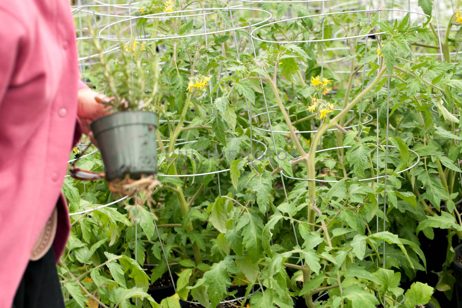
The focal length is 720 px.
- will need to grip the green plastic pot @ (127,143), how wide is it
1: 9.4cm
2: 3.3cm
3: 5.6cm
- 1
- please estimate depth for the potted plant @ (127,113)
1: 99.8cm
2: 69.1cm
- 1
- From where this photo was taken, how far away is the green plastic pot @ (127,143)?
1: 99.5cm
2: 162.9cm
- 1
